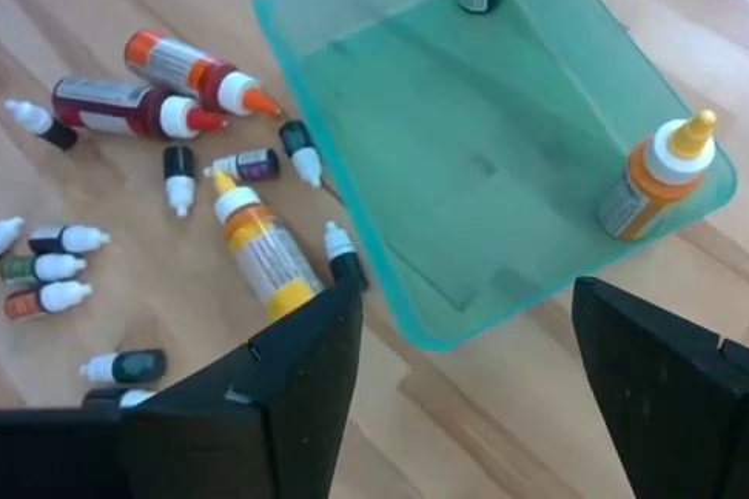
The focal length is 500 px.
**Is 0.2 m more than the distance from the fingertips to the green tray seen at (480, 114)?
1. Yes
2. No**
2.

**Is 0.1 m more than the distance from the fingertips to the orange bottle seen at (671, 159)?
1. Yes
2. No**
2.

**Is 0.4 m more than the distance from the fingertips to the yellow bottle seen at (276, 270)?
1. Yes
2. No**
1.

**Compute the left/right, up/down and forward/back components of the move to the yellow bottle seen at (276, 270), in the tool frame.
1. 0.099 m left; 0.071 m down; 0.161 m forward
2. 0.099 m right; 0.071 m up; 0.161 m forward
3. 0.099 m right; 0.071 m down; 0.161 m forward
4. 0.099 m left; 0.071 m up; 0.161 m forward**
1.

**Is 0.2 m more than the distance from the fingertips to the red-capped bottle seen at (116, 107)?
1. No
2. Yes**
1.

